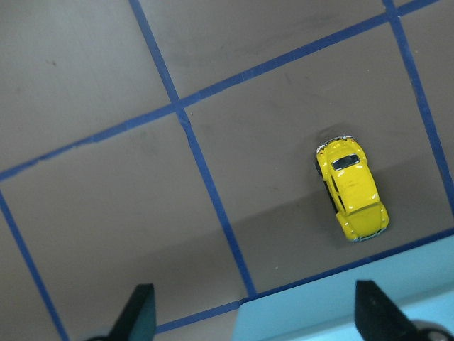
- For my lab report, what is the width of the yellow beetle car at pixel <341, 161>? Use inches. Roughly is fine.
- About 2 inches across.
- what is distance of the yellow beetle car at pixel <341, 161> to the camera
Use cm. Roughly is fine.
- About 33 centimeters.
